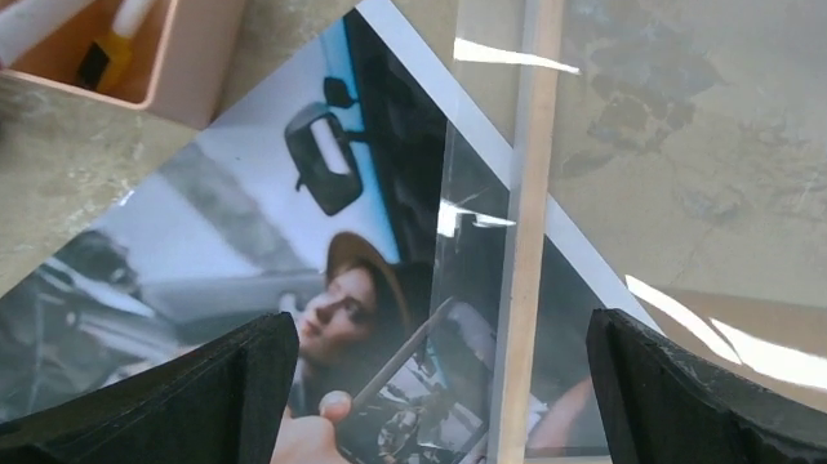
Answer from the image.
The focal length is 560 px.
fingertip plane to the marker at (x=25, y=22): 10 cm.
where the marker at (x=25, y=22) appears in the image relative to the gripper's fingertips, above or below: Above.
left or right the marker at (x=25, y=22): Left.
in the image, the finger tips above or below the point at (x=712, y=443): Above.
